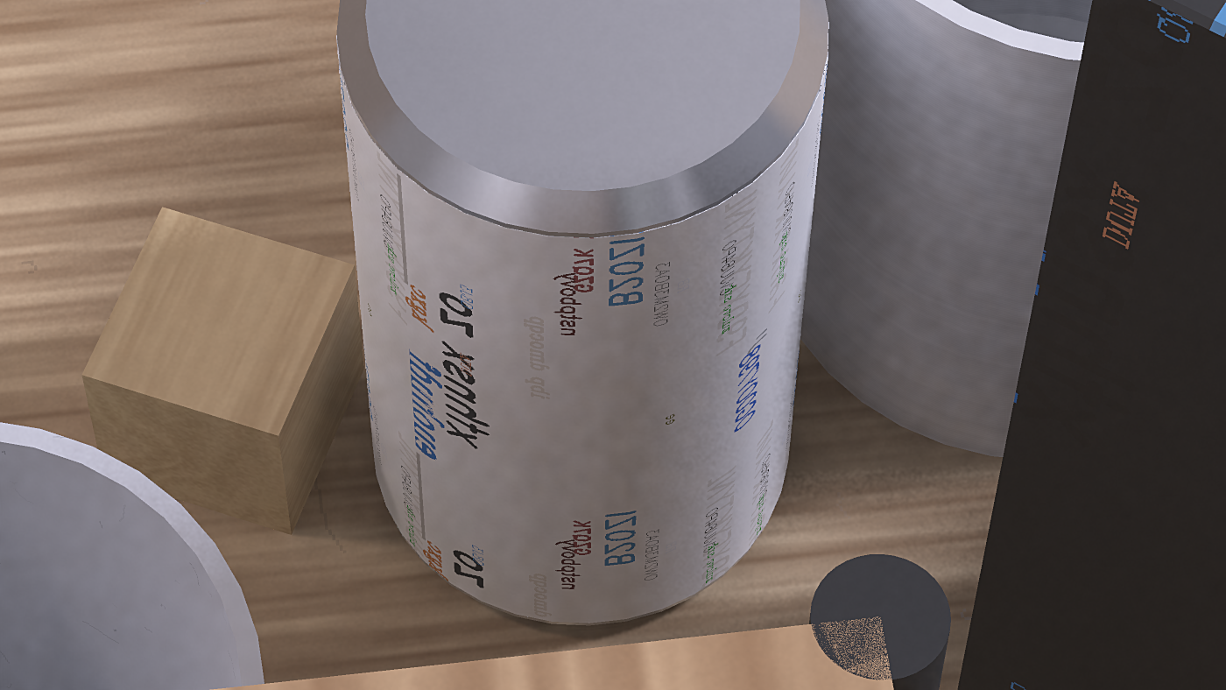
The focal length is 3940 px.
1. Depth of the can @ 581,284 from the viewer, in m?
It's 0.522 m away.
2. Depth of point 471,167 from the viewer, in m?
It's 0.512 m away.
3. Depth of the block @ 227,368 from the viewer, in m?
It's 0.600 m away.
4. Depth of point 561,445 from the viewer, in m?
It's 0.560 m away.
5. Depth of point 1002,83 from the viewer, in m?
It's 0.543 m away.
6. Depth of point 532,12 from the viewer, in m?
It's 0.524 m away.
